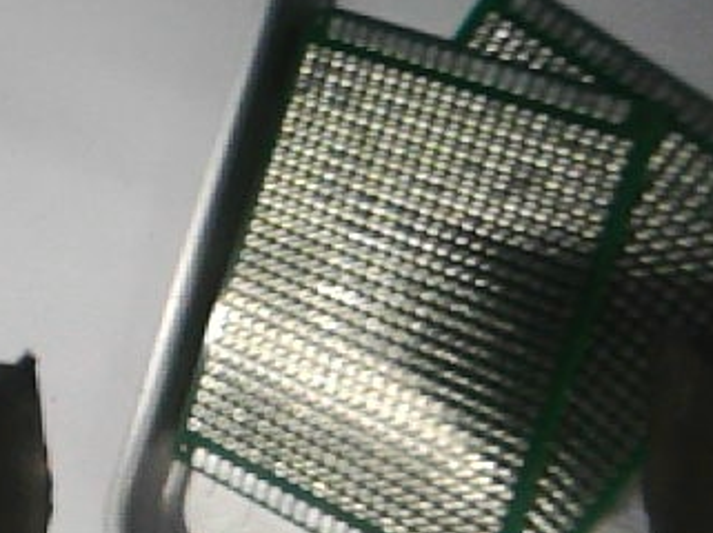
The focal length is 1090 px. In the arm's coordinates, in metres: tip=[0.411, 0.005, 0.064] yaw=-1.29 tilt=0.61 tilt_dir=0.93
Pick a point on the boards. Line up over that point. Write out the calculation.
Boards: at (354, 389)
Spot straight below the gripper: (489, 377)
Gap right in the image ≈ -0.024 m
Gap up in the image ≈ -0.004 m
Image right, in the arm's axes = (cos(yaw), sin(yaw)) = (cos(-1.29), sin(-1.29)) = (0.277, -0.961)
Image up, in the arm's axes = (-sin(yaw), cos(yaw)) = (0.961, 0.277)
Move = gap right * image right + gap up * image up = -0.024 * (0.277, -0.961) + (-0.004) * (0.961, 0.277) = (-0.010, 0.022) m
Goal = tip + move = (0.411, 0.005) + (-0.010, 0.022) = (0.401, 0.027) m
Distance to move = sqrt((-0.010)^2 + 0.022^2) = 0.024 m
Already lined up (within 0.02 m)? 0.024 >= 0.02, so no
